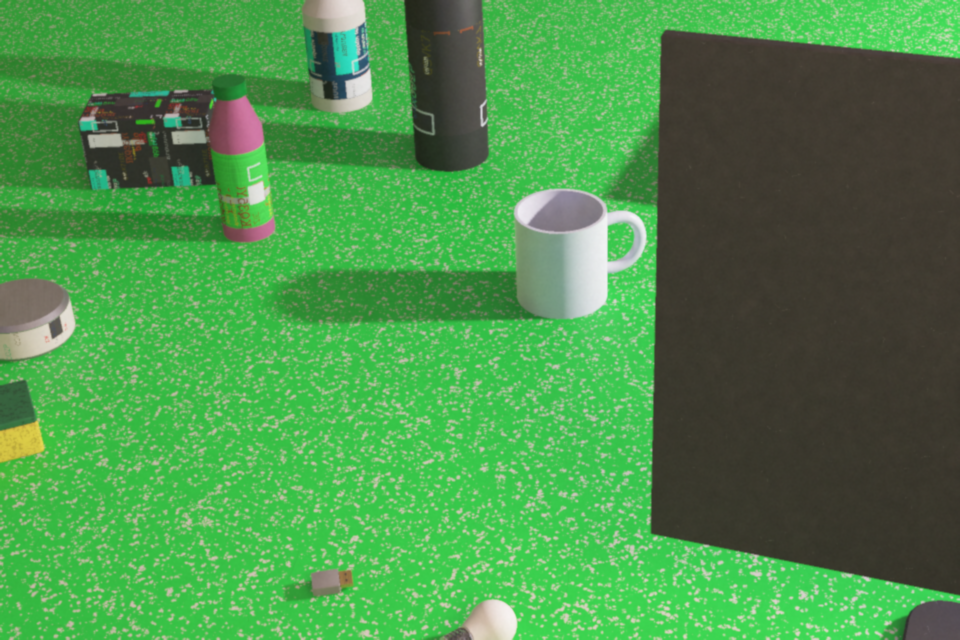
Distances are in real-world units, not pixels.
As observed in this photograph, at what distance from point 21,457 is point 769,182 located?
0.667 metres

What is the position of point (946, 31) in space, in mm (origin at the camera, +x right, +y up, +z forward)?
(544, 336, 1823)

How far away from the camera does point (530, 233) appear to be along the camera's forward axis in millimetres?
1306

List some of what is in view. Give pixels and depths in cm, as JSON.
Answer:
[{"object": "mug", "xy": [570, 257], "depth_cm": 130.7}, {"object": "plug", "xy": [330, 581], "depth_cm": 106.1}]

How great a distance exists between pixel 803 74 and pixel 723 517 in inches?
11.42

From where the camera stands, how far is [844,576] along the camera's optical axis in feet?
3.462

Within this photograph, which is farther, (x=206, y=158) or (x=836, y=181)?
(x=206, y=158)

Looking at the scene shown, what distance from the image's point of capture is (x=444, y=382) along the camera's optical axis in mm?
1267

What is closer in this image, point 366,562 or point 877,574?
point 877,574

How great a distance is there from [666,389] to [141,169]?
0.825 metres

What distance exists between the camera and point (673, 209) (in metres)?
0.834

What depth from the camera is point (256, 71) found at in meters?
1.812

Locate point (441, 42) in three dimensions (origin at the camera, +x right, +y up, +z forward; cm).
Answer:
(-3.7, 26.7, 150.3)

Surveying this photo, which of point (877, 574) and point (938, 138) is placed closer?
point (938, 138)

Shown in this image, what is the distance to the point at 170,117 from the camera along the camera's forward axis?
1.536m

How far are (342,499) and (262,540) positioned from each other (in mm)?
69

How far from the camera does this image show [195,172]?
156.8cm

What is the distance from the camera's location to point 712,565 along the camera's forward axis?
1070 mm
